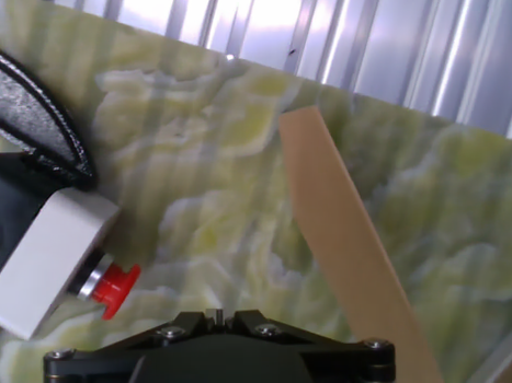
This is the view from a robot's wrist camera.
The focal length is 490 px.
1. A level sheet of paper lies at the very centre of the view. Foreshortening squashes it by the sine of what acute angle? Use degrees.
80°
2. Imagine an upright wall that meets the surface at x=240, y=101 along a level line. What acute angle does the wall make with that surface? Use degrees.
90°
